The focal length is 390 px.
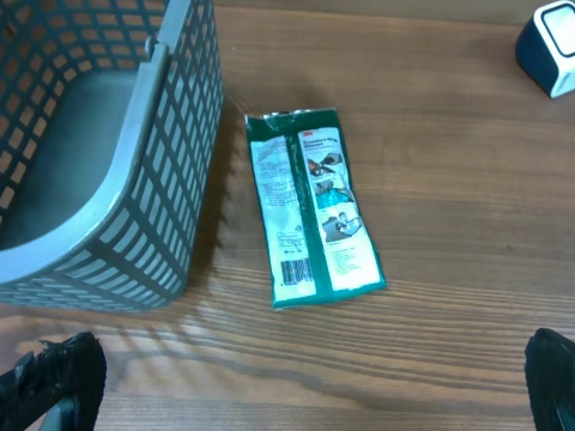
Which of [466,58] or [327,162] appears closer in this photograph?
[327,162]

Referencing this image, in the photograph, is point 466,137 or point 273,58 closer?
point 466,137

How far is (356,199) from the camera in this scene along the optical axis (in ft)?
1.705

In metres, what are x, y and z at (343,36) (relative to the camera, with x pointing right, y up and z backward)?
(0.099, 0.315, -0.676)

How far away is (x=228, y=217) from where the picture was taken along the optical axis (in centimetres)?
52.8

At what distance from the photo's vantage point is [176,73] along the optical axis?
1.038ft

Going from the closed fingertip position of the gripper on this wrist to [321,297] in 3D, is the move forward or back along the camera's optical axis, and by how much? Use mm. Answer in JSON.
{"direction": "forward", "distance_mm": 361}

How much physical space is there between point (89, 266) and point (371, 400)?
0.317 meters

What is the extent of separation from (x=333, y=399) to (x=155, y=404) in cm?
19.3

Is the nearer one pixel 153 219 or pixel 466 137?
pixel 153 219

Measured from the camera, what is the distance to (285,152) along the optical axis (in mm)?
550

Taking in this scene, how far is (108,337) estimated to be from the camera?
0.091m

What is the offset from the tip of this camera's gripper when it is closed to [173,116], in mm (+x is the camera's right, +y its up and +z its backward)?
(-101, 115, -235)

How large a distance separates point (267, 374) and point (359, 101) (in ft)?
1.380

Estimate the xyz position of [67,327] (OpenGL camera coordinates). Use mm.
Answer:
(-256, -132, -479)

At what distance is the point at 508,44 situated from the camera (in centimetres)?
65.1

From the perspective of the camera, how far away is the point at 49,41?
0.562 meters

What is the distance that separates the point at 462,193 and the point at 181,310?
0.401 meters

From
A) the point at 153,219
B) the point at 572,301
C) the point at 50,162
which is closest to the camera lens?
the point at 153,219

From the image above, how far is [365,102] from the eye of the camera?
1.991ft

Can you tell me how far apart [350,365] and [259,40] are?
1.796 feet

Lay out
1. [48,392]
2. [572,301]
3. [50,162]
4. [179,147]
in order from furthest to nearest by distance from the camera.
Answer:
1. [50,162]
2. [572,301]
3. [179,147]
4. [48,392]

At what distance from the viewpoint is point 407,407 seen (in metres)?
0.412

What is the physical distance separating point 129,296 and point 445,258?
36.5 cm

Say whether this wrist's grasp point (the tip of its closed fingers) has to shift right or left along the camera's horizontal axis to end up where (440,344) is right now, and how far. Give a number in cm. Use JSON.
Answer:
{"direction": "right", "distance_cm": 17.0}

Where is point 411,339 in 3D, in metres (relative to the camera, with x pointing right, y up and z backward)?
(0.146, -0.145, -0.443)

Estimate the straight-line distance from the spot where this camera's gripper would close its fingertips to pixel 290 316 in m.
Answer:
0.379
